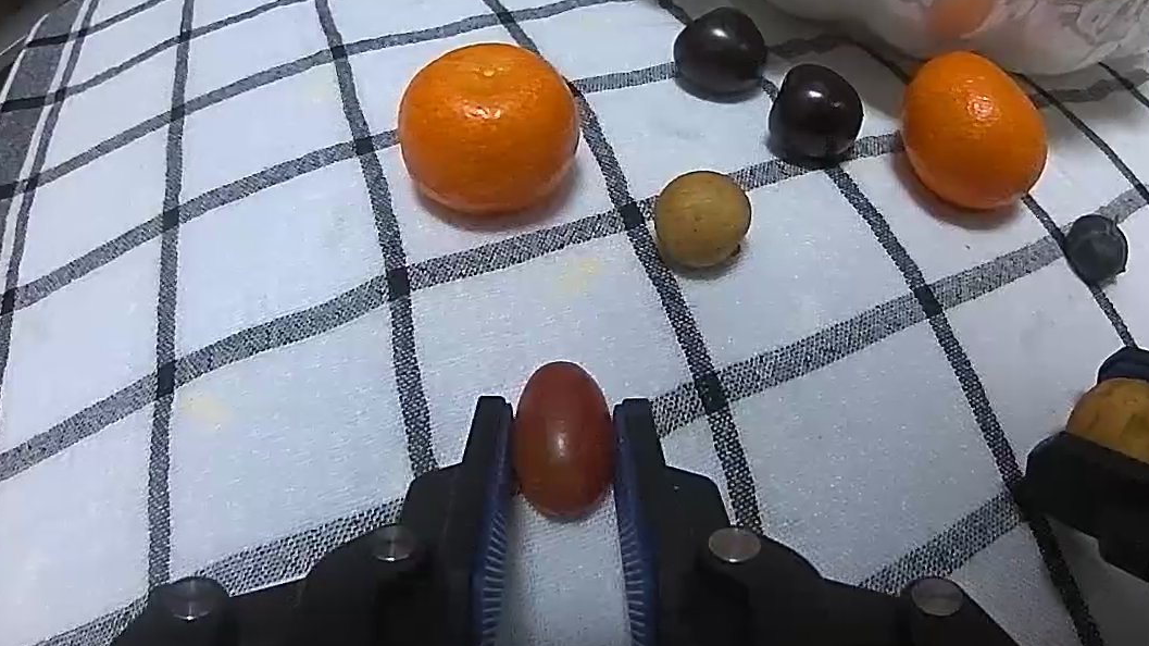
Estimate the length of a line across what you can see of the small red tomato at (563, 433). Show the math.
Actual span ≈ 2.9 cm
Edge pixels: (563, 362), (563, 518)
Span in the image = 518 - 362 = 156 px
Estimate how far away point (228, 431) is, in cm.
12.7
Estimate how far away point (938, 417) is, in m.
0.126
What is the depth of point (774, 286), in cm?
15.2
